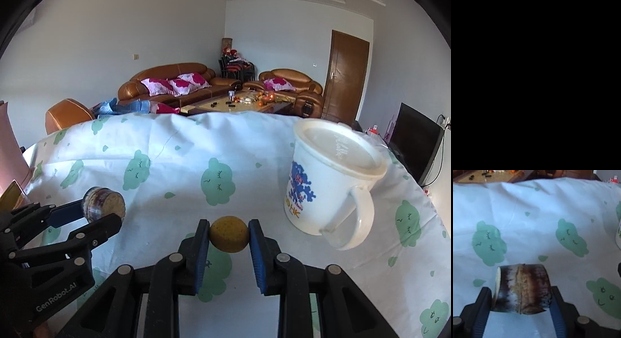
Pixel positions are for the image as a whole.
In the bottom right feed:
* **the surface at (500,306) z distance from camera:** 9.9 centimeters.
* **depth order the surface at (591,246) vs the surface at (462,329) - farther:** The surface at (591,246).
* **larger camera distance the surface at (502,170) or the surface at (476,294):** The surface at (502,170).
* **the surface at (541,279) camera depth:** 10.6 centimeters.
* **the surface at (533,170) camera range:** 177.3 centimeters.
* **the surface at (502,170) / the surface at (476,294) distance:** 175.9 centimeters.
